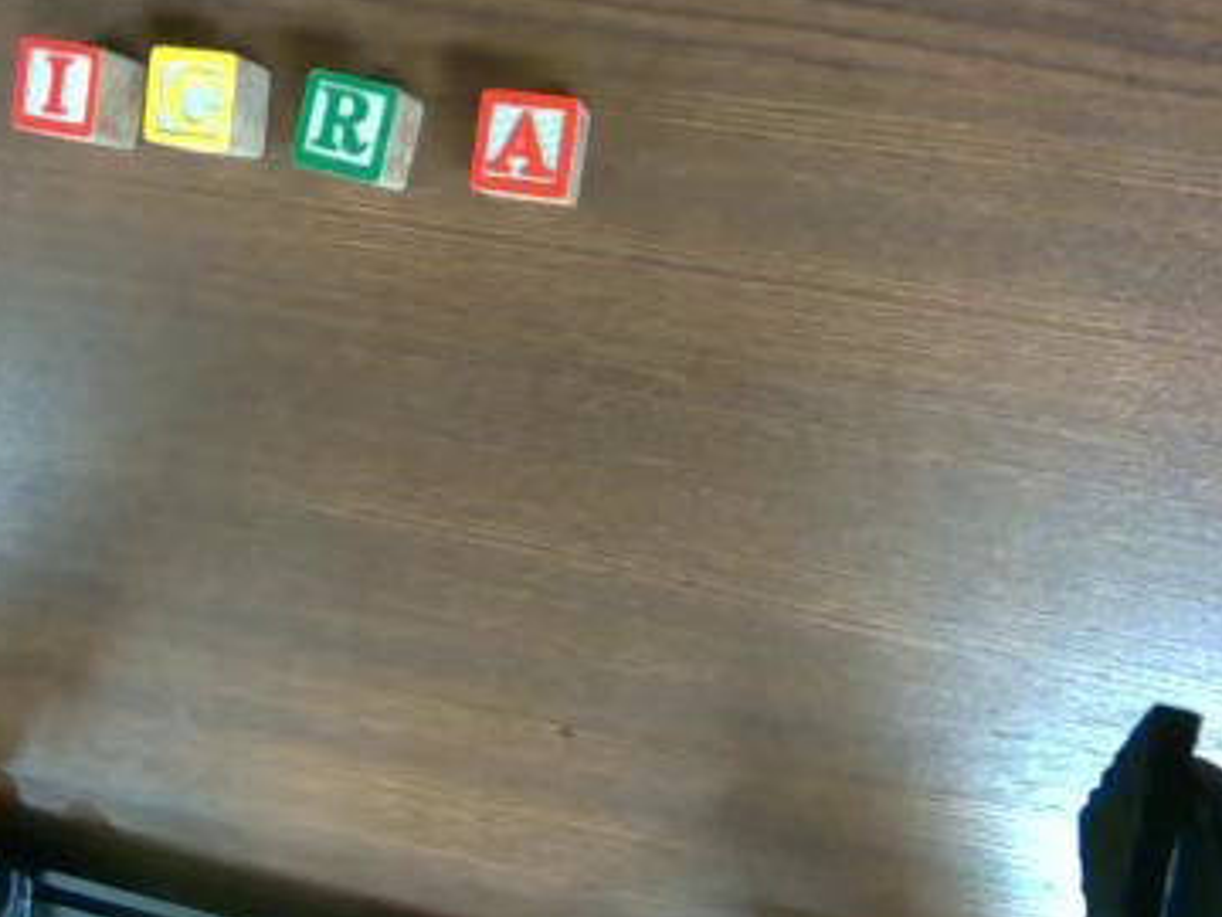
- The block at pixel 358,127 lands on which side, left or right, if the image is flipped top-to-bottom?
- left
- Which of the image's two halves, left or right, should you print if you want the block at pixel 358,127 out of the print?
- right
